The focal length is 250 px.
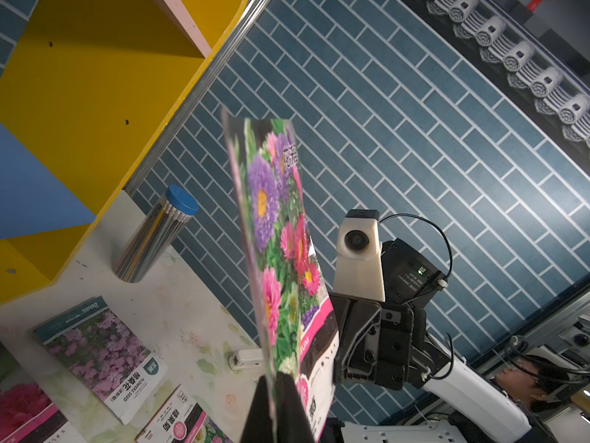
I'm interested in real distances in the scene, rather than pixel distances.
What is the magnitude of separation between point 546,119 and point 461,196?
8.73 inches

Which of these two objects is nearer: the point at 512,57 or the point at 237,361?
the point at 237,361

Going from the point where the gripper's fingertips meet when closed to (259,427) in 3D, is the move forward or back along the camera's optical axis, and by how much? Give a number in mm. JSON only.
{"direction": "back", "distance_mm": 29}

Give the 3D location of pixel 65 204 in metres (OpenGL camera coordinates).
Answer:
(-0.296, 0.021, -0.297)

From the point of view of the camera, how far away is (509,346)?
0.616 metres

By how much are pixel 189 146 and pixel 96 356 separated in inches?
22.02

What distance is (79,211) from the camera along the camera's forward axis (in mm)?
308

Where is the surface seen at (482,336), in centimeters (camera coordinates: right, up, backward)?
(46.8, -27.3, -65.0)

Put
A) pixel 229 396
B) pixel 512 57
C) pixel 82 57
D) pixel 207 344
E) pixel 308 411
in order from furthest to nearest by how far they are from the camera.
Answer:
pixel 512 57
pixel 207 344
pixel 229 396
pixel 82 57
pixel 308 411

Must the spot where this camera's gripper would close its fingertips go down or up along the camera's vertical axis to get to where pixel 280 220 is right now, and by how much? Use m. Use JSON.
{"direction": "up", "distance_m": 0.056}

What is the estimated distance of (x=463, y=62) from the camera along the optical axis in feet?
2.097

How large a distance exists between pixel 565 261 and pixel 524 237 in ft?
0.324

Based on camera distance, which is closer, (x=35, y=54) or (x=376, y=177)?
(x=35, y=54)

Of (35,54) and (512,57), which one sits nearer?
(35,54)

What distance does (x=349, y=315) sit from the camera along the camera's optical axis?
0.740 feet

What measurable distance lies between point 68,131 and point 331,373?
41.3 cm

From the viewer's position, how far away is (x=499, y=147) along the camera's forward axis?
63.3cm

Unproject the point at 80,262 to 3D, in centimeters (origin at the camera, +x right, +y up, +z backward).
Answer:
(-39.1, -6.9, -41.6)

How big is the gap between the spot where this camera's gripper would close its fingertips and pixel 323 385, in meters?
0.082

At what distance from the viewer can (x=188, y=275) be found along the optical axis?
0.647 meters

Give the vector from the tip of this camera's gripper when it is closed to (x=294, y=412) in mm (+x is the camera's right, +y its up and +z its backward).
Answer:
(8, 5, 24)

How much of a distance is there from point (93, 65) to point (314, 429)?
43.2 centimetres

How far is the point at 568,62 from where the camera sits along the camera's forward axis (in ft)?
1.982

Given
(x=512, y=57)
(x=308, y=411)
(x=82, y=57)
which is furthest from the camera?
(x=512, y=57)

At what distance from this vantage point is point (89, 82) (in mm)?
306

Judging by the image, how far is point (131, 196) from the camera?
2.465ft

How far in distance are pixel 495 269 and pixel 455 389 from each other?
40.5cm
